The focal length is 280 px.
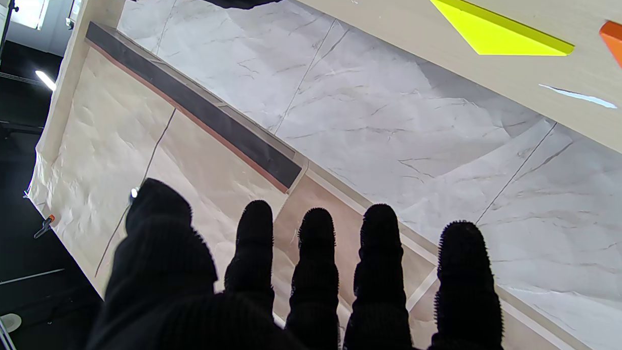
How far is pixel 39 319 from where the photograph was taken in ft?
6.965

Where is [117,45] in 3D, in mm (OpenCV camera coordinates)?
(-596, -397, 848)

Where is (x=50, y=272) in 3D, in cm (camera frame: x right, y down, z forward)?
(-233.7, 87.2, 238.2)

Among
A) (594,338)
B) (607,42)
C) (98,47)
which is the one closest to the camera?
(607,42)

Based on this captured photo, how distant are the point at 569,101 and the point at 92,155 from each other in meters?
1.176

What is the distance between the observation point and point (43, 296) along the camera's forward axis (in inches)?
87.82

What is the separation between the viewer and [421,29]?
0.366 metres

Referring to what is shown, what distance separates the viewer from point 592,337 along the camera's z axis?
1.482 feet

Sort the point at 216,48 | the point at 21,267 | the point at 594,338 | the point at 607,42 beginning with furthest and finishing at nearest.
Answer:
the point at 21,267 > the point at 216,48 > the point at 594,338 > the point at 607,42

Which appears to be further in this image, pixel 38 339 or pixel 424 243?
pixel 38 339

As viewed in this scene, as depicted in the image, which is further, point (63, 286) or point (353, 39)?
point (63, 286)

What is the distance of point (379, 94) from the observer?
559mm

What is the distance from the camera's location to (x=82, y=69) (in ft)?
3.019

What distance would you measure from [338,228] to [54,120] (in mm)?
1078

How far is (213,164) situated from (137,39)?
1.524 ft

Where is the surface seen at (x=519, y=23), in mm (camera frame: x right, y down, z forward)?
(182, -132, 245)

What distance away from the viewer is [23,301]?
2.148 meters

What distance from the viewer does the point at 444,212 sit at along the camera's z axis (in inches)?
20.37

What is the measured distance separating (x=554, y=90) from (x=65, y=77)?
1.283 meters

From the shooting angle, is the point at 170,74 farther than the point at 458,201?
Yes

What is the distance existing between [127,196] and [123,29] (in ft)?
1.659

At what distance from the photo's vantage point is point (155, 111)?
797 millimetres

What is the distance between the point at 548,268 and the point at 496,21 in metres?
0.446
